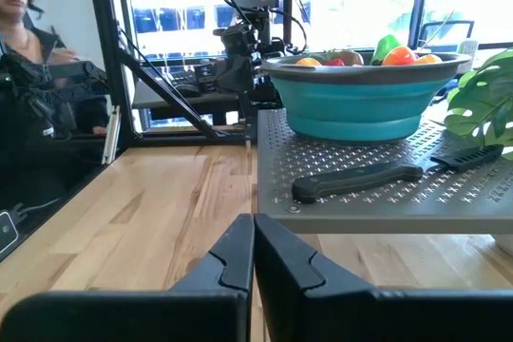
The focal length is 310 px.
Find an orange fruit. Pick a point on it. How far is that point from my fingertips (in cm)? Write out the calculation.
Where the fingertips would meet: at (257, 223), depth ~ 10.9 cm
Orange fruit: at (402, 56), depth ~ 29.3 cm
Ahead = object depth - fingertip depth = 29.3 - 10.9 = 18.4 cm
Right of the fingertips ~ 15.7 cm
Down from the fingertips ~ -12.8 cm
Total distance = sqrt(ahead**2 + right**2 + down**2) = sqrt(18.4**2 + 15.7**2 + (-12.8)**2) = 27.4 cm
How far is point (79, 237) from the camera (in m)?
0.42
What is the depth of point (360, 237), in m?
0.39
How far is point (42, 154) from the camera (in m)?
0.81
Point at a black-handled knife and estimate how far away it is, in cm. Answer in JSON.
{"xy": [355, 180], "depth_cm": 21.6}
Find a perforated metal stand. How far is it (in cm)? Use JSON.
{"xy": [471, 202], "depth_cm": 19.9}
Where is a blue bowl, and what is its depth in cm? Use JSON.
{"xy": [351, 104], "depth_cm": 26.8}
